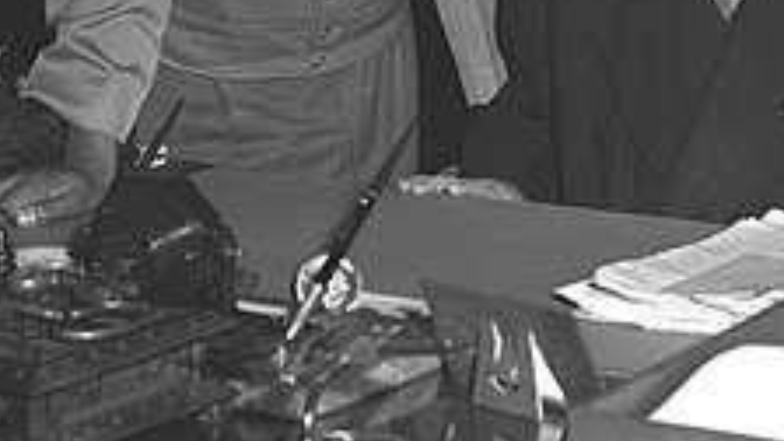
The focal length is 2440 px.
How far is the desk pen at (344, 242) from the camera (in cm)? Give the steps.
Edges: (409, 123), (291, 343)
Real span parallel to the image plane ≈ 19.7 cm
Span in pixels = √((409 − 291)² + (343 − 123)²) = 250 px
Distance from the camera = focal length × real span ÷ span in pixels = 2440 × 19.7 ÷ 250 = 192.3 cm
